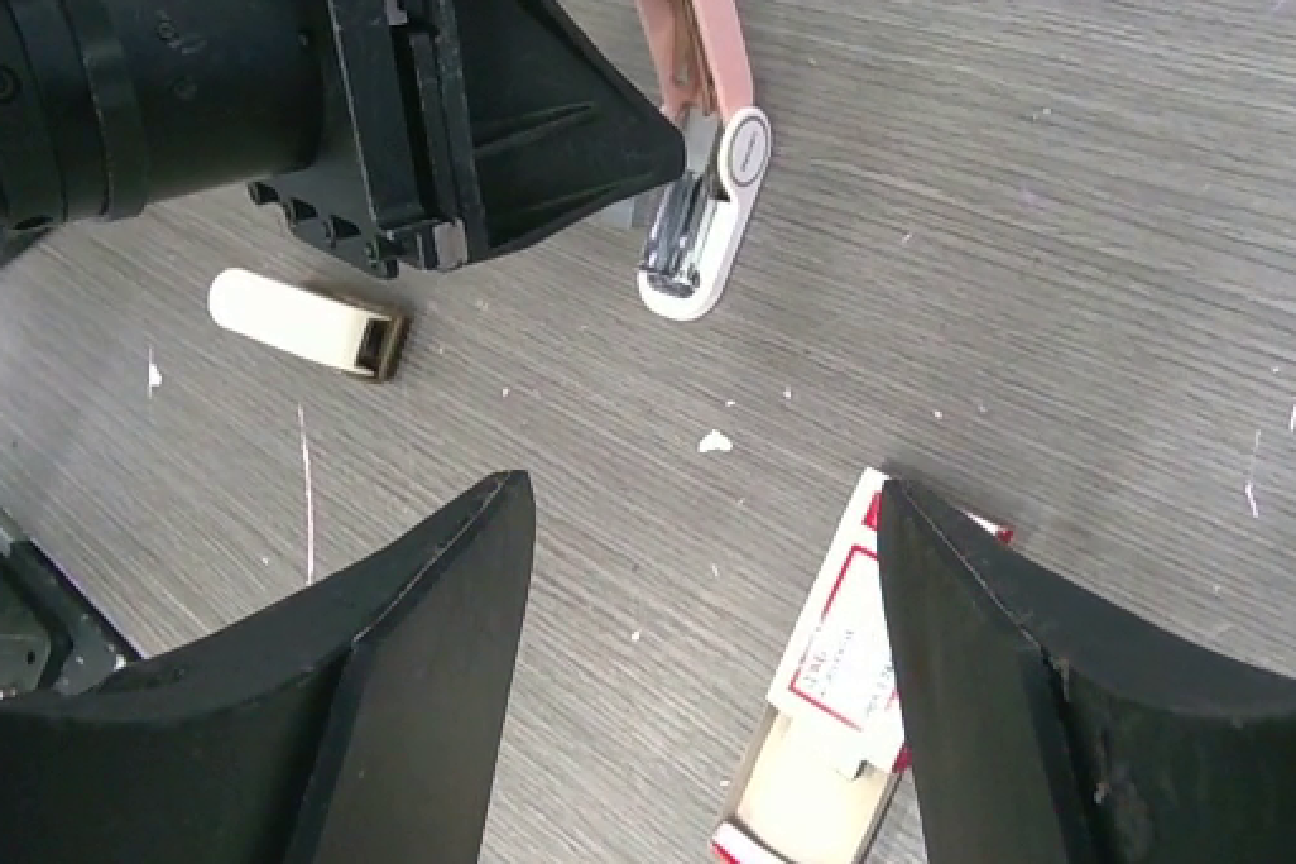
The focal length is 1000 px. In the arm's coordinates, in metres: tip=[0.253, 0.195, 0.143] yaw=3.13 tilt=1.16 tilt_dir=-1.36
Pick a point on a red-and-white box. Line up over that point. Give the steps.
Red-and-white box: pixel (817, 779)
Going straight down, the gripper lands at: (932, 551)
Offset right in the picture ≈ -0.034 m
Offset up in the picture ≈ -0.058 m
Picture right, in the arm's axes = (cos(yaw), sin(yaw)) = (cos(3.13), sin(3.13)) = (-1.000, 0.012)
Picture up, in the arm's axes = (-sin(yaw), cos(yaw)) = (-0.012, -1.000)
Move = offset right · picture right + offset up · picture up = -0.034 · (-1.000, 0.012) + (-0.058) · (-0.012, -1.000) = (0.035, 0.058) m
Goal = tip + move = (0.253, 0.195) + (0.035, 0.058) = (0.288, 0.253) m
Distance to move = √(0.035² + 0.058²) = 0.068 m
Lined up before the move (within 0.02 m)? 0.068 ≥ 0.02, so no
